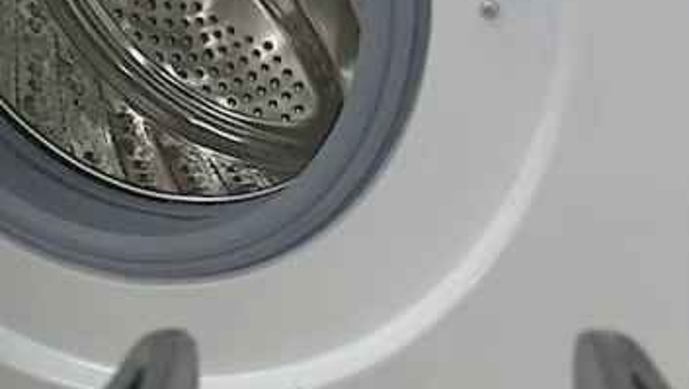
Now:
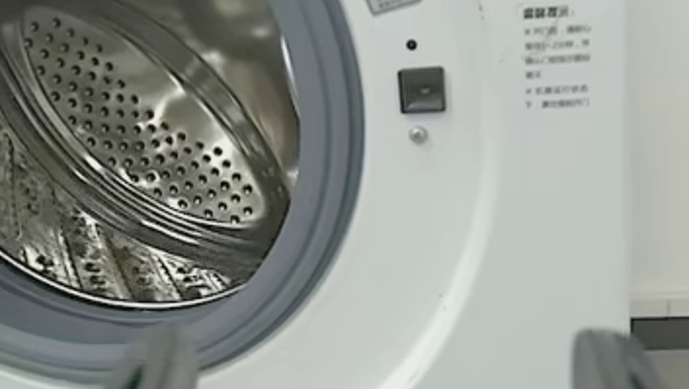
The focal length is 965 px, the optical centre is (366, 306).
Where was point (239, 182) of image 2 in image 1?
[289, 79]
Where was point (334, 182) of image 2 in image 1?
[398, 63]
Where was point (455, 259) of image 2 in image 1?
[525, 146]
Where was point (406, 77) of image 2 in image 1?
out of view
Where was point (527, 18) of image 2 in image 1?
out of view
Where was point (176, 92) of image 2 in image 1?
out of view
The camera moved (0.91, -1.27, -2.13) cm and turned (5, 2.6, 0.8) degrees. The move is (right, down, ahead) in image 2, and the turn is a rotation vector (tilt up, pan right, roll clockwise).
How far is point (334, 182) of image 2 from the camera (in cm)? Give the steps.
Same point in image 1: (398, 63)
Lens distortion: small
Without the rotation = (398, 63) rotated by (-5, -2.6, -0.8) degrees = (351, 151)
Parallax in y = 151 − 182 = -31 px
Pixels from centre = 151 − 306 = -155 px
Depth = (focal length × move down − pixels from centre × move ahead) / parallax = (965 × (-1.27) − (-155) × (-2.13)) / (-31) = (-1225.55 − 330.15) / (-31) = -1555.7 / (-31) = 50.2 cm
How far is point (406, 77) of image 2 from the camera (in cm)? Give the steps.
Same point in image 1: out of view, so can't triangulate
Estimated depth ≈ 46.5 cm
